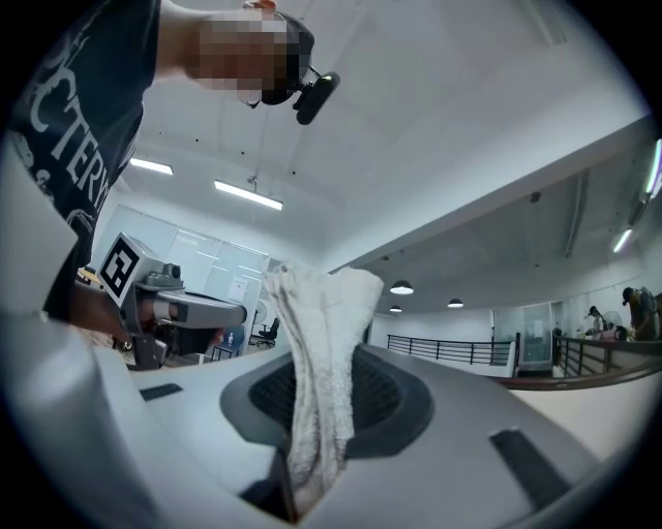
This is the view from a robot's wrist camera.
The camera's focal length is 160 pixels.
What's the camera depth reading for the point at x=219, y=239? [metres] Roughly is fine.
2.8 m

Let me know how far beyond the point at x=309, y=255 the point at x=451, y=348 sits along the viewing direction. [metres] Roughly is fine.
1.4 m

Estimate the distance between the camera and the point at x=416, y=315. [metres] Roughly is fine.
7.1 m

